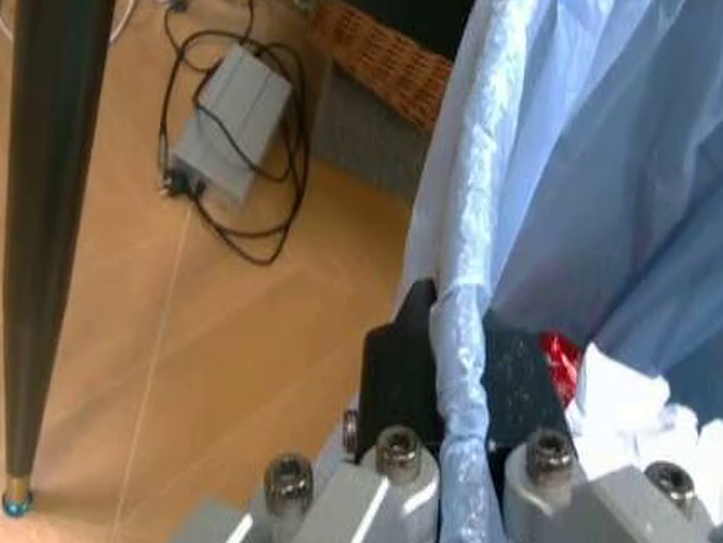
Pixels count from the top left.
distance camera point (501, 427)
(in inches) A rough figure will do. I'd estimate 4 inches.
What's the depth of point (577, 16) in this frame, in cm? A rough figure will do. Roughly 15 centimetres from the viewpoint.
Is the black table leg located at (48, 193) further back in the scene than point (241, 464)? No
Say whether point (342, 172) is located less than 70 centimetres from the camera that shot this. No
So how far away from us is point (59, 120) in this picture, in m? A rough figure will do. 0.34 metres, roughly.
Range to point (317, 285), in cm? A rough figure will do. Somewhere near 103 centimetres.
